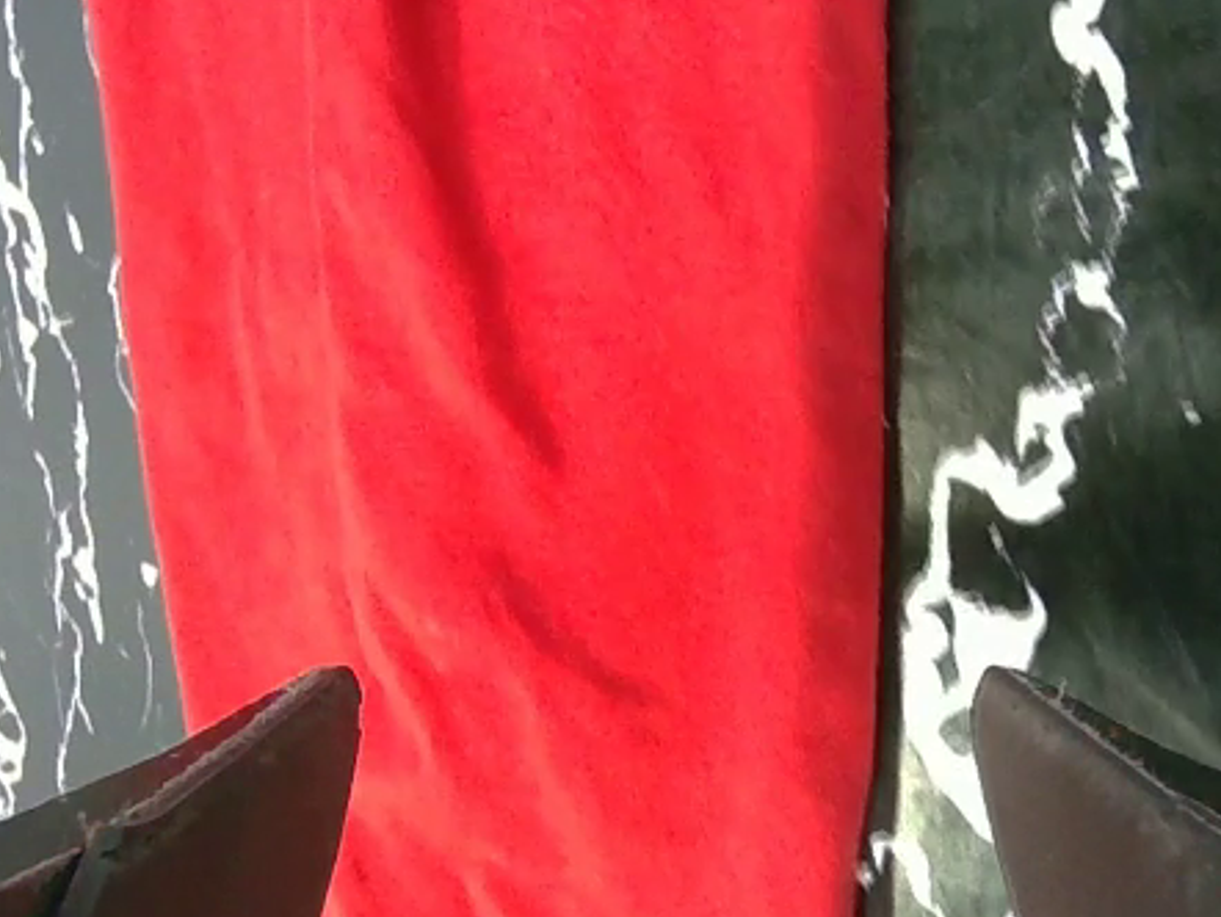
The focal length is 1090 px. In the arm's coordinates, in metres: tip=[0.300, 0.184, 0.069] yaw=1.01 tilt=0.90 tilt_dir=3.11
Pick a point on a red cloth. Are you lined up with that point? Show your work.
Red cloth: pixel (501, 172)
Going straight down, the gripper lands at: (813, 635)
Error right in the image: about -0.061 m
Error up in the image: about 0.084 m
Image right, in the arm's axes = (cos(yaw), sin(yaw)) = (cos(1.01), sin(1.01)) = (0.532, 0.847)
Image up, in the arm's axes = (-sin(yaw), cos(yaw)) = (-0.847, 0.532)
Move = error right * image right + error up * image up = -0.061 * (0.532, 0.847) + 0.084 * (-0.847, 0.532) = (-0.104, -0.007) m
Goal = tip + move = (0.300, 0.184) + (-0.104, -0.007) = (0.196, 0.177) m
Distance to move = sqrt((-0.104)^2 + (-0.007)^2) = 0.104 m
Lined up (within 0.02 m)? 0.104 >= 0.02, so no
